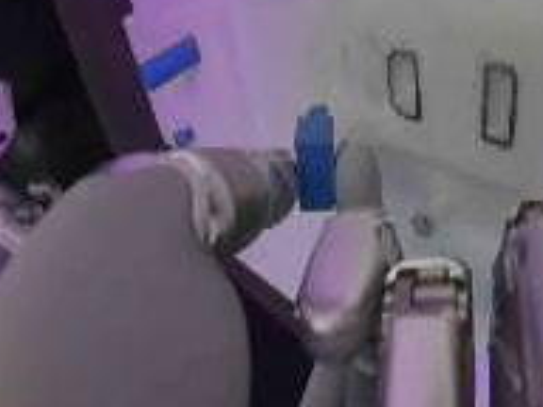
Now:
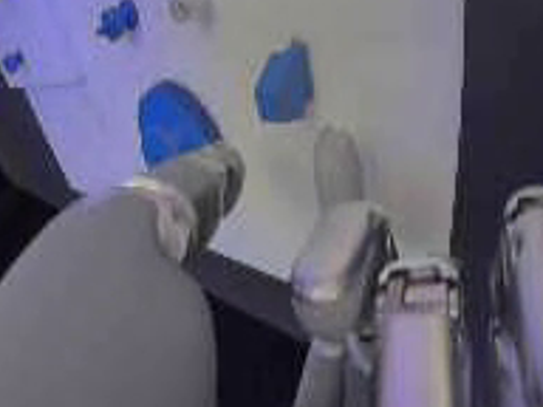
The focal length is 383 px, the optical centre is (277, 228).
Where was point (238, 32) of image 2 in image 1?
[464, 243]
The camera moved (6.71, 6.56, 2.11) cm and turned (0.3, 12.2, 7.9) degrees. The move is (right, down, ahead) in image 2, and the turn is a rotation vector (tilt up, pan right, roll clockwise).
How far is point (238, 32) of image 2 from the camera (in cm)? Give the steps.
Same point in image 1: (464, 243)
Lens distortion: too large to triangulate
Depth by eye ≈ 15.9 cm
